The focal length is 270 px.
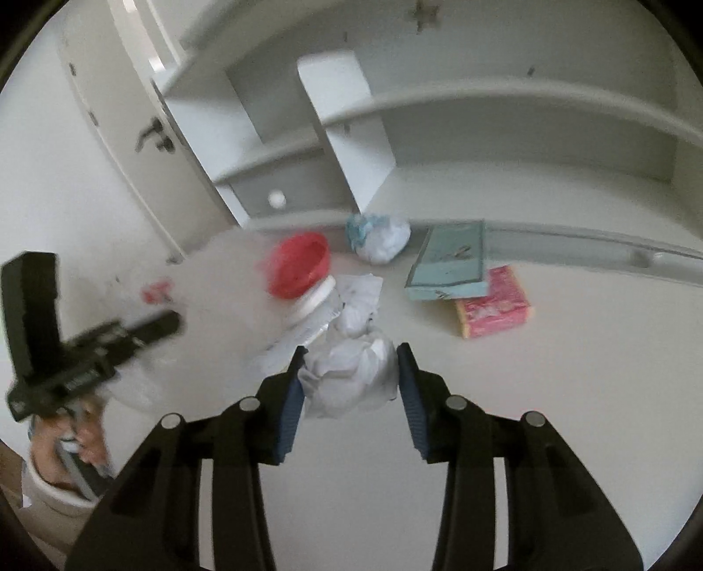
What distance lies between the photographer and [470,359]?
0.599 feet

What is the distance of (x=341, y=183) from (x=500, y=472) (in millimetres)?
334

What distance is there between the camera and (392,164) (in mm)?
417

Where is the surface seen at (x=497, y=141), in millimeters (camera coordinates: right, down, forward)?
(217, -222, 315)

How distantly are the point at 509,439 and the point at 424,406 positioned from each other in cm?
3.0

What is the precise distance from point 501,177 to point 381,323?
27.7 cm

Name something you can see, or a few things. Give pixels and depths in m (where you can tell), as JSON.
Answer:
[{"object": "pink box", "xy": [496, 303], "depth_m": 0.183}, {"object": "drawer knob", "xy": [277, 200], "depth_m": 0.404}, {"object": "handle", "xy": [151, 132]}, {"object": "bluish-white wad", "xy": [377, 235], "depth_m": 0.265}, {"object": "teal book", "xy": [451, 263]}, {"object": "bag", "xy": [219, 281], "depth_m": 0.385}]

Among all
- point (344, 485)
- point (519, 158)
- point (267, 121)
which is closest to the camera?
point (344, 485)

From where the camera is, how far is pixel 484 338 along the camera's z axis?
0.189 m

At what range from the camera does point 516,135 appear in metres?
0.290

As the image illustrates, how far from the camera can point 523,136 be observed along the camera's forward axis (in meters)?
0.286

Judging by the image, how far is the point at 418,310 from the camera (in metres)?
0.228

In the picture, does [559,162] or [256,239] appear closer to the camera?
[559,162]

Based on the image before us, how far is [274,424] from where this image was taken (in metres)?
0.070

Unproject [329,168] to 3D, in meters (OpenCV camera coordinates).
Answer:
(-0.026, -0.160, 0.327)

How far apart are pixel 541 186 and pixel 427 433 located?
1.191ft

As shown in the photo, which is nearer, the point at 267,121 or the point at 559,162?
the point at 559,162

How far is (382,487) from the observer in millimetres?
143
